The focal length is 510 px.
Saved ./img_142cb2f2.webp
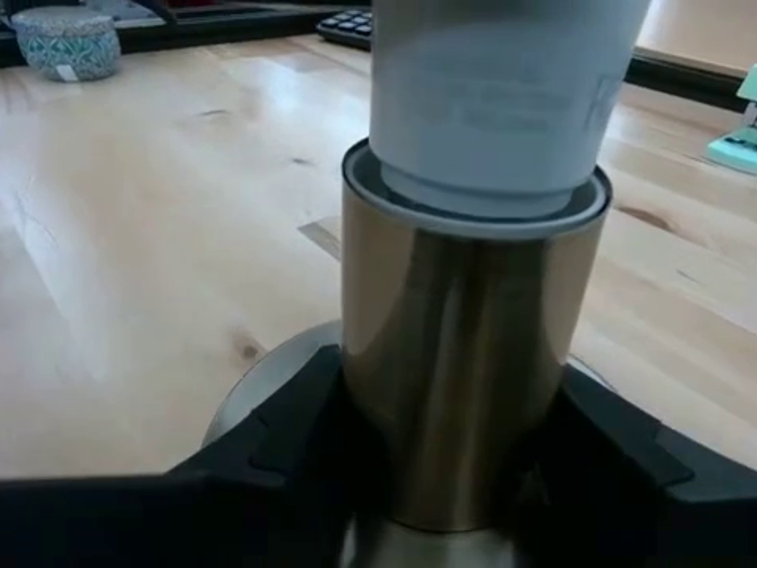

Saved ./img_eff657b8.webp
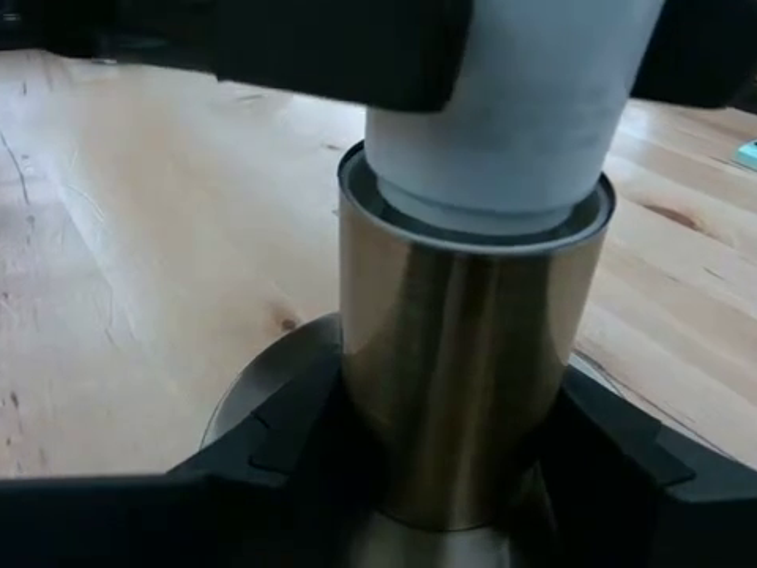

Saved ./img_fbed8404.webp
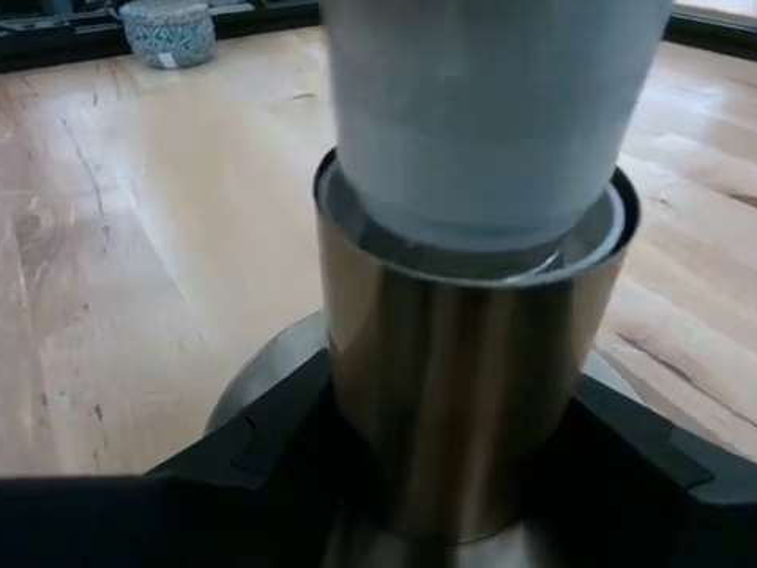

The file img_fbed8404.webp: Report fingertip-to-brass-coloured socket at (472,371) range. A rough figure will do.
Roughly 5 centimetres.
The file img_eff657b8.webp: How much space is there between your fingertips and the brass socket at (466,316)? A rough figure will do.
Roughly 5 centimetres.
